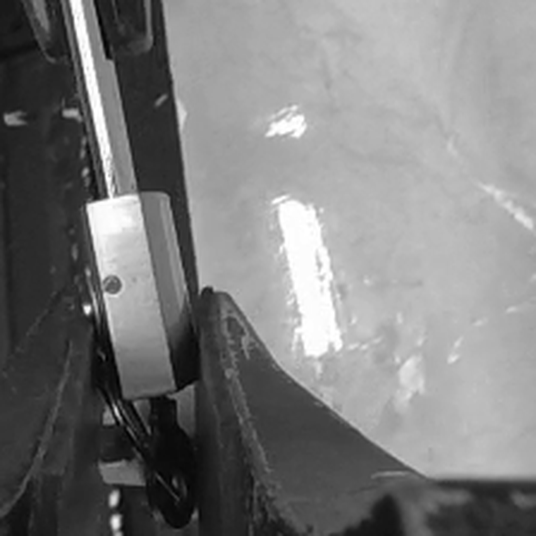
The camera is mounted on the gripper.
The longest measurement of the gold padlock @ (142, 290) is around 26 mm.
